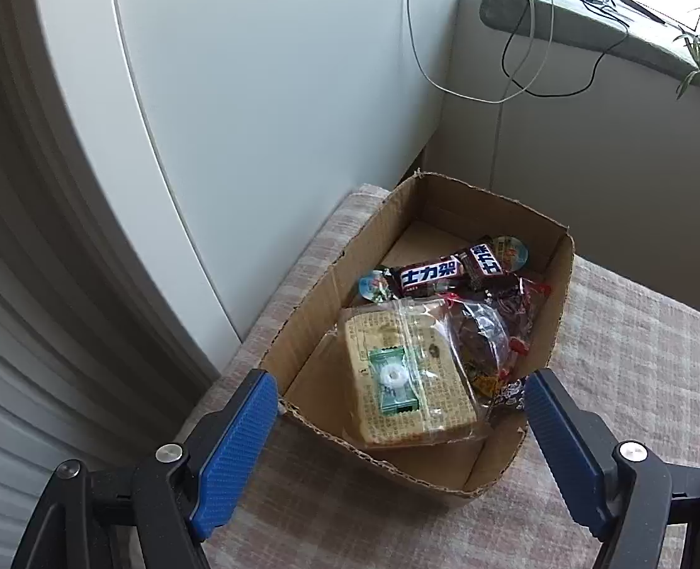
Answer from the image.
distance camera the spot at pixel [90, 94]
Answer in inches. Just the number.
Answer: 5.1
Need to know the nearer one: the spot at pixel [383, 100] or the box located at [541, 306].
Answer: box located at [541, 306]
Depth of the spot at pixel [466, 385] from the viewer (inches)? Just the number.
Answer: 10.1
